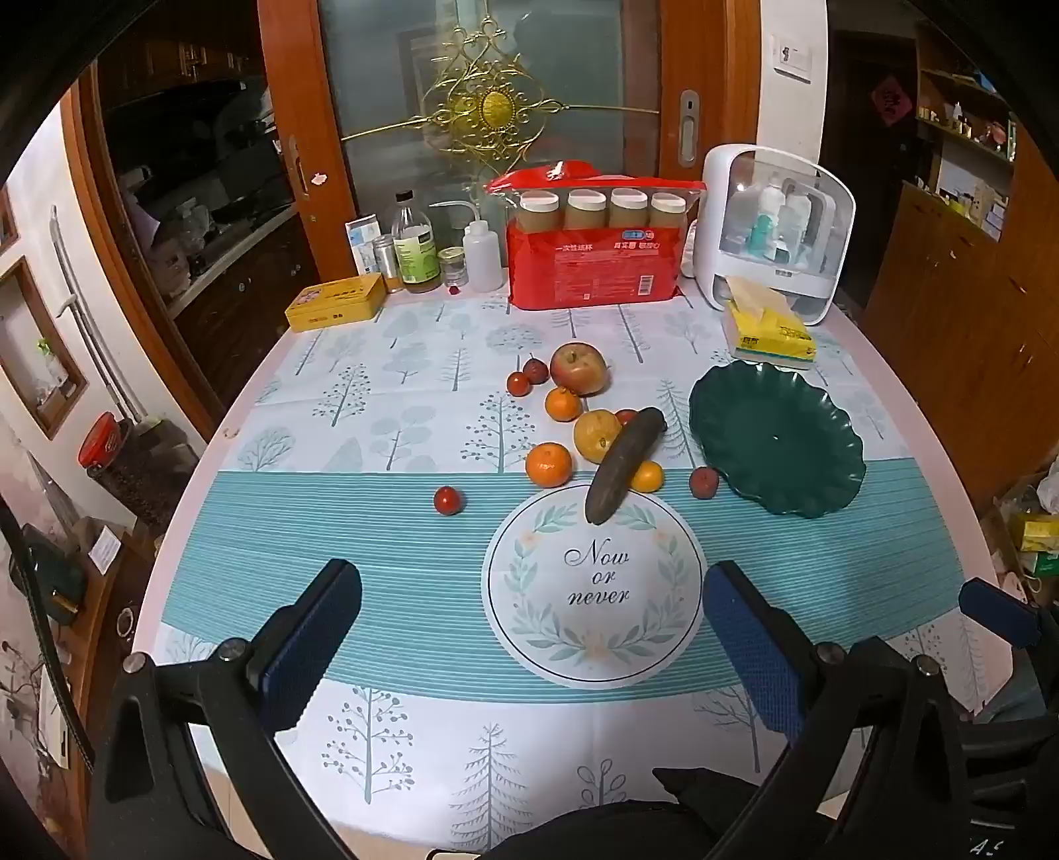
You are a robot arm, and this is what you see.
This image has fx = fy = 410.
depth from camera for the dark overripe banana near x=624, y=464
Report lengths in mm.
about 371mm
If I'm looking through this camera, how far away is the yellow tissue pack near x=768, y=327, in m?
about 0.493m
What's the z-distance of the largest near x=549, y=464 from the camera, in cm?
about 39.1cm
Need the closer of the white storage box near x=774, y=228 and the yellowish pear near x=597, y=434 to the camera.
the yellowish pear
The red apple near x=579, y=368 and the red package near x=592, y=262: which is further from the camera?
the red package
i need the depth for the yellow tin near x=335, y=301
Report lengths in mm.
about 637mm
